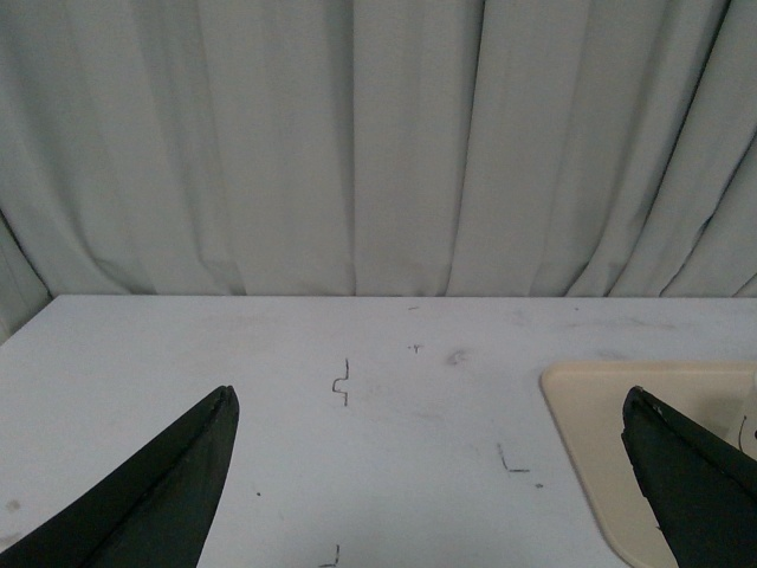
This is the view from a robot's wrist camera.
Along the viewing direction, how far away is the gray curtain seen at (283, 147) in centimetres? Looks like 48.8 centimeters.
